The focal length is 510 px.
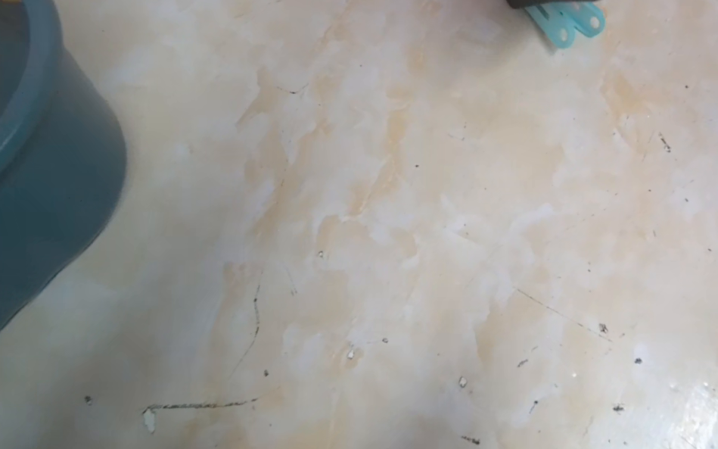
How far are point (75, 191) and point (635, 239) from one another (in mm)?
195

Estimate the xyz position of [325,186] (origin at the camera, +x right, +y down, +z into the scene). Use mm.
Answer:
(-11, -14, 205)

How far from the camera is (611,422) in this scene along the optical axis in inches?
6.36

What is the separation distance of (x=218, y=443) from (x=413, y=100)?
139 millimetres

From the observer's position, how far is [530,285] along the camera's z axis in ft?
0.597

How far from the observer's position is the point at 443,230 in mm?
194

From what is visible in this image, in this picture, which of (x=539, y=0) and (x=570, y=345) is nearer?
(x=570, y=345)

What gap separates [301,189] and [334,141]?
23mm

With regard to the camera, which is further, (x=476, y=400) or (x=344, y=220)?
(x=344, y=220)

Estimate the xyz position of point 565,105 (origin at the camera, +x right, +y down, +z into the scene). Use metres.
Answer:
(0.090, -0.049, 0.207)

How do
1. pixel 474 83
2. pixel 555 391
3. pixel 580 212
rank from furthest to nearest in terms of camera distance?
pixel 474 83, pixel 580 212, pixel 555 391

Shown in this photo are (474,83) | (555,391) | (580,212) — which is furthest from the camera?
(474,83)

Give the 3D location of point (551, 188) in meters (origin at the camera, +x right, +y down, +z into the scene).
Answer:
(0.079, -0.014, 0.195)

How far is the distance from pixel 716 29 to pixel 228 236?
0.776ft

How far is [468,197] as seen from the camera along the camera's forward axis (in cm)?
19.7

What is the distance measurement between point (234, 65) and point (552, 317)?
0.536ft

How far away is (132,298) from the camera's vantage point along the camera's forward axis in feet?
0.647

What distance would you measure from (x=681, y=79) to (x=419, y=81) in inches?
4.72

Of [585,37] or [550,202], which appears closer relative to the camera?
[550,202]

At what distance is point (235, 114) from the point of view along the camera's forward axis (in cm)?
22.1

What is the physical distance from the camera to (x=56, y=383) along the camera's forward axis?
7.47 inches

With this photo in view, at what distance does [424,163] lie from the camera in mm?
205

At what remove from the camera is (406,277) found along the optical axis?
0.618 feet
